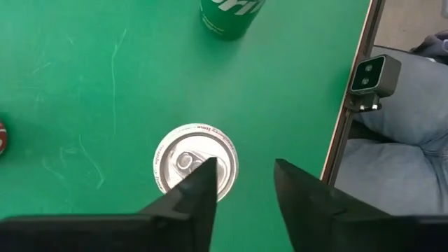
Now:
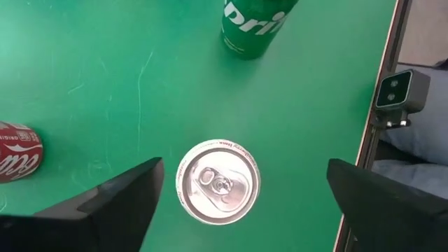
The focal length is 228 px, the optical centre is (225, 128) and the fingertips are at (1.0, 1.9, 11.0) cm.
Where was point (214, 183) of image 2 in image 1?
[192, 168]
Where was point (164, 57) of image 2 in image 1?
[139, 34]
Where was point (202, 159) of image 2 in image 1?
[180, 144]
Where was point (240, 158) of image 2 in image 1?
[218, 142]
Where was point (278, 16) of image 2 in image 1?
out of view
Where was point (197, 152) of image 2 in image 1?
[174, 137]
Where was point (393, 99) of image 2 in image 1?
[367, 84]
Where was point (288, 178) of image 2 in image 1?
[265, 162]
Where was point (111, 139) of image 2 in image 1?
[84, 123]
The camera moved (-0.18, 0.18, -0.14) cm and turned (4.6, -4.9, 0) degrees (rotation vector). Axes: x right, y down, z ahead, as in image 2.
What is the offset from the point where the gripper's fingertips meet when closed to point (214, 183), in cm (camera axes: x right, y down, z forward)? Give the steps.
Match in image 1: (192, 168)
Lens distortion: small
Corrected for the turn = (192, 168) rotated by (-4.6, 4.9, 0) degrees = (211, 187)
Parallax in y = 187 - 183 = 4 px, too small to triangulate
Depth by eye ≈ 15.4 cm
Right of the camera = (x - centre x) · depth / focal length = (214 - 225) · 15.4 / 228 = -0.7 cm
Down from the camera = (y - centre y) · depth / focal length = (183 - 128) · 15.4 / 228 = 3.7 cm
From the fingertips = (right, down, depth) - fingertips = (-0.7, 3.7, 15.4) - (1.0, 1.9, 11.0) = (-1.7, 1.8, 4.4) cm
Would the fingertips close on that exact spot? no
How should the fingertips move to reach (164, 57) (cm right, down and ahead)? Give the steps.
Match in image 1: (139, 34)
Lens distortion: small
Corrected for the turn = (139, 34) rotated by (-4.6, 4.9, 0) degrees = (163, 57)
Parallax in x = 163 - 164 = -1 px, too small to triangulate
Depth by eye ≈ 28.4 cm
Right of the camera ≈ -7.8 cm
Down from the camera ≈ -8.9 cm
From the fingertips = (right, down, depth) - fingertips = (-7.8, -8.9, 28.4) - (1.0, 1.9, 11.0) = (-8.8, -10.8, 17.4) cm
Would the fingertips close on that exact spot? no
